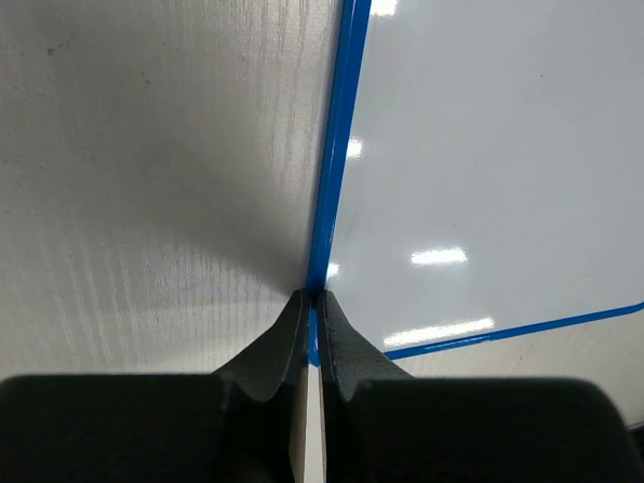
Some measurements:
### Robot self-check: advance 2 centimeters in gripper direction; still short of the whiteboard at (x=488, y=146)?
yes

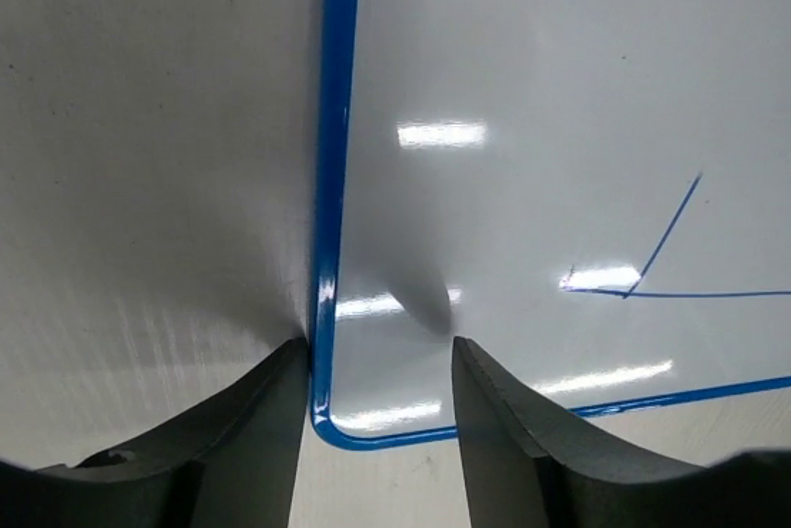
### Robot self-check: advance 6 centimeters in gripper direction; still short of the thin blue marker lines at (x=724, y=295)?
no

